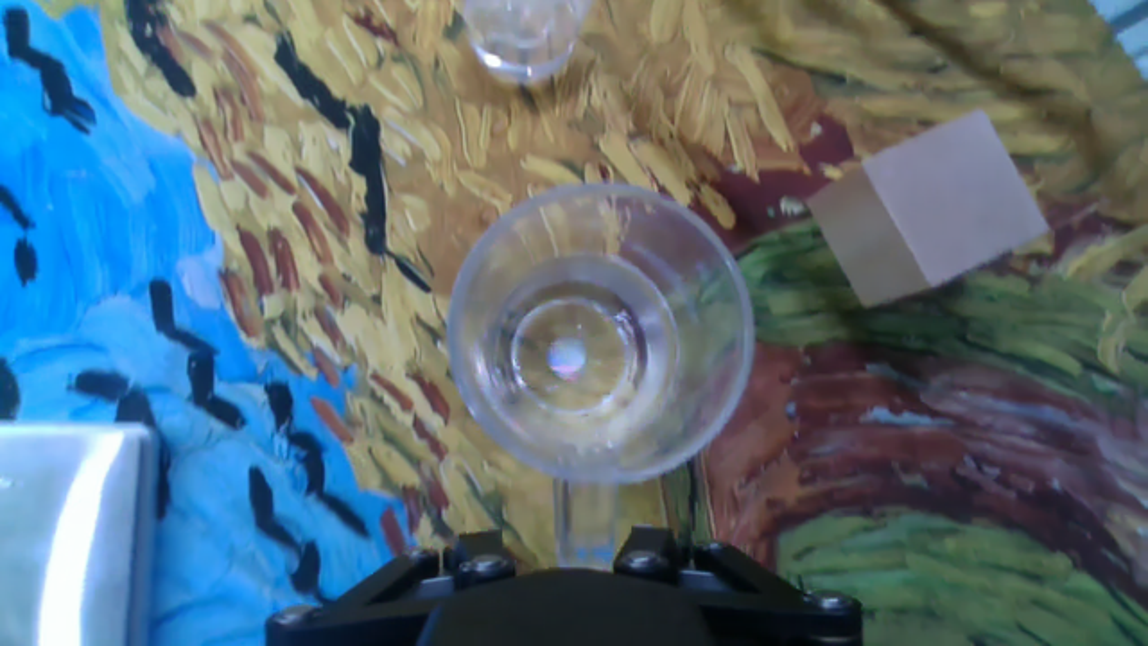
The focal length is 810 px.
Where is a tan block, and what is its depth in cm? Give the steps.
Pixel: (935, 209)
Edge pixels: (894, 147), (958, 275)
Apparent span = √((958 − 894)² + (275 − 147)²) = 143 px
Physical span ≈ 5.7 cm
Distance from the camera = focal length × physical span / apparent span = 810 × 5.7 / 143 = 32.3 cm
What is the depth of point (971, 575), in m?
0.367
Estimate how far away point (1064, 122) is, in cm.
39.9
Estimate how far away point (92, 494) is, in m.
0.324
